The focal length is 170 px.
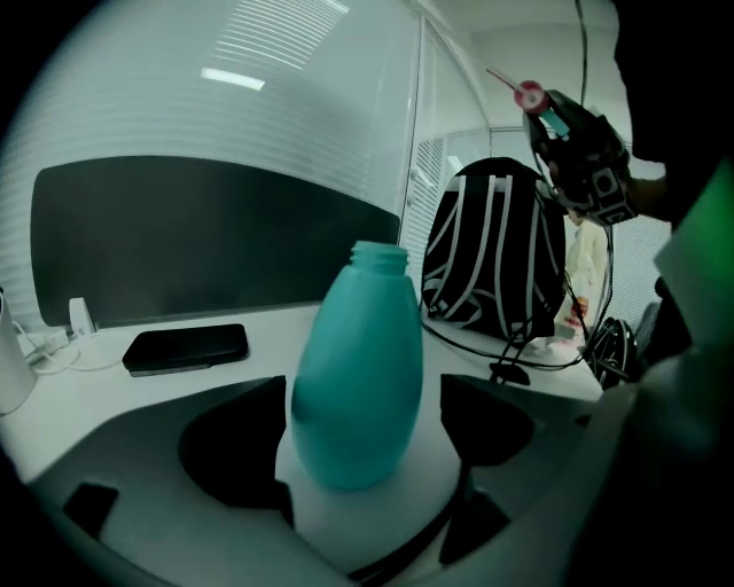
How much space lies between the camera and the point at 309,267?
0.335 m

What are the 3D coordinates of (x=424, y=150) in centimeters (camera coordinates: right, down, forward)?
(21.8, -54.8, 53.6)

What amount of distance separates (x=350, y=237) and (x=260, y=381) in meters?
0.356

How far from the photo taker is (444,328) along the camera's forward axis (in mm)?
371

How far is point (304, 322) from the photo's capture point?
0.288 metres

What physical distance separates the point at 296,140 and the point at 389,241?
339 mm

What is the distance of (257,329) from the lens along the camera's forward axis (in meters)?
0.237

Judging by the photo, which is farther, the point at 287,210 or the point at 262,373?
the point at 287,210

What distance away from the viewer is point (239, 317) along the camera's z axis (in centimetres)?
25.7

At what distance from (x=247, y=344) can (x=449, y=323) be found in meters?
0.410

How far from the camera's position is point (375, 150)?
0.416 m

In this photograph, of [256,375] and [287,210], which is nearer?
[256,375]

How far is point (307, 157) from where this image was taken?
309 millimetres

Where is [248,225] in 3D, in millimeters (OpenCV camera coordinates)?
(-192, -109, 235)

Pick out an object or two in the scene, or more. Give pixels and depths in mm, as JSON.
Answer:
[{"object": "bottle", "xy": [359, 380], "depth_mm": 61}]

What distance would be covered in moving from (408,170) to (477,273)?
1.425ft

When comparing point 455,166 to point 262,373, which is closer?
point 262,373

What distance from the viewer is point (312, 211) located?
0.305 m
